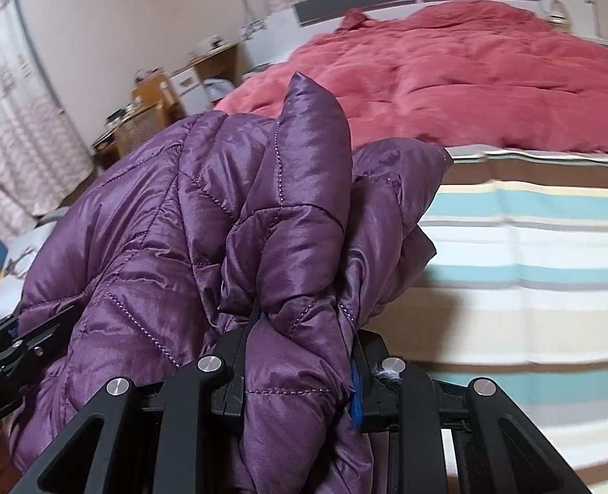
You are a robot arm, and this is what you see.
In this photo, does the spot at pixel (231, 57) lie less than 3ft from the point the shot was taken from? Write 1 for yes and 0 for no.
0
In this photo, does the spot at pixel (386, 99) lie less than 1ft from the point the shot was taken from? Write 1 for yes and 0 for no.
0
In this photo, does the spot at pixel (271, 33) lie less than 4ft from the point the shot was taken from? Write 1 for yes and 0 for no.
0
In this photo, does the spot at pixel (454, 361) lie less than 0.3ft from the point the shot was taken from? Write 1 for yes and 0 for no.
0
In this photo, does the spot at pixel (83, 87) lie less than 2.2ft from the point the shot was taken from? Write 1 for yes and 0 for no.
0
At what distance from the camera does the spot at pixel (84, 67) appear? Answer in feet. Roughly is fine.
5ft.
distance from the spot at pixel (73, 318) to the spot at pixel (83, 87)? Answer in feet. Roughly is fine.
8ft.
